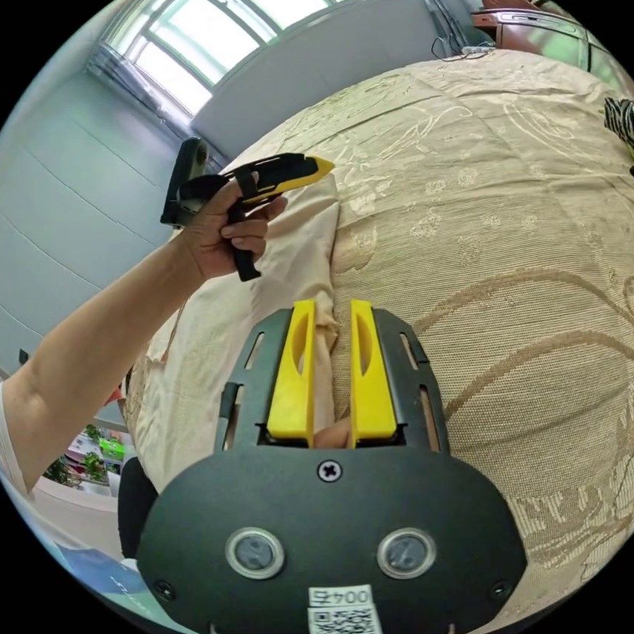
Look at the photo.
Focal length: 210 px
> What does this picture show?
A fisheye view over a black gripper with yellow jaws facing a bed with a beige patterned cover, while a person's hand holds another black and yellow device.
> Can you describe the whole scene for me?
A bed with a beige patterned cover fills much of a room with pale walls and a bright window. In the foreground is a black gripper with two yellow jaws and a label with a QR code, and on the left an arm reaches in holding a similar black and yellow device. Some green plants can be seen at the lower left.
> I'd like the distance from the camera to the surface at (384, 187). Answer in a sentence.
Seen from the camera, the surface at (384, 187) lies at a depth of 25.1 centimeters.
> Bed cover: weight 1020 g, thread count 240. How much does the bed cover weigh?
The bed cover weighs 1020 g.
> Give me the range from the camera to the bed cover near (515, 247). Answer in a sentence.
From the look of it, the bed cover near (515, 247) is 12.8 centimeters from the camera.
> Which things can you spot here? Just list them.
Gripper, handheld device, arm, bed, patterned cover, window, curtains, plants, QR code label
